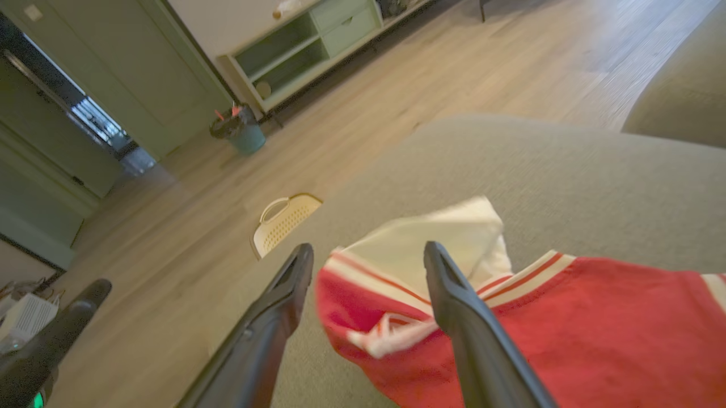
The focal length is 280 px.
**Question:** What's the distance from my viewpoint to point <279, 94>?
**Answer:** About 66.4in.

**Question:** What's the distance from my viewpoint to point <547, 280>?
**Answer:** About 7.9in.

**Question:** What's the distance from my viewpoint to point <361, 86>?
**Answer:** About 66.2in.

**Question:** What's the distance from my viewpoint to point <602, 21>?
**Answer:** About 41.2in.

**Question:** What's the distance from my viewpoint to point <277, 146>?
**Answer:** About 64.5in.

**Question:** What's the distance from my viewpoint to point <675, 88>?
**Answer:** About 13.3in.

